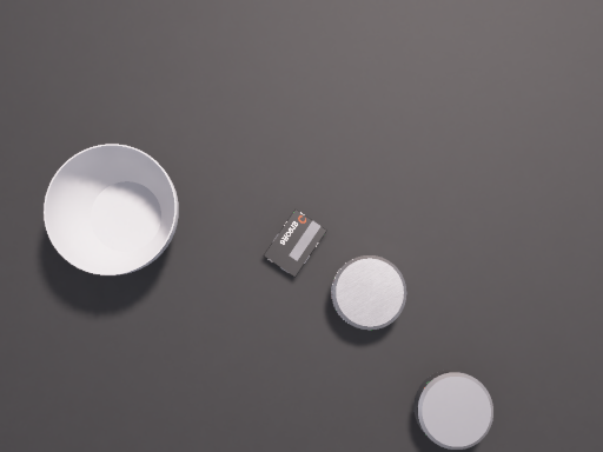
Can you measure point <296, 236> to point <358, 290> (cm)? approx. 10 centimetres
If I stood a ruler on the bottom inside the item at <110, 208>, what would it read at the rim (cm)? approx. 7 centimetres
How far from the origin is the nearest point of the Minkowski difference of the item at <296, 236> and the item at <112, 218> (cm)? approx. 11 centimetres
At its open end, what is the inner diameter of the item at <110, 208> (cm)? approx. 14 centimetres
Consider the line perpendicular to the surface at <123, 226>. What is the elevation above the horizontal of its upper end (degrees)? approx. 90 deg
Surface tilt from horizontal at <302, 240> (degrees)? approx. 0 deg
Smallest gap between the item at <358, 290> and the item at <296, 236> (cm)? approx. 4 centimetres
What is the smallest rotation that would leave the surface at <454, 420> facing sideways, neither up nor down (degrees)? approx. 90 deg
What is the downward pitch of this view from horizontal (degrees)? approx. 84 deg
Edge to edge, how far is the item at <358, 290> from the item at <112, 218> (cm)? approx. 19 centimetres
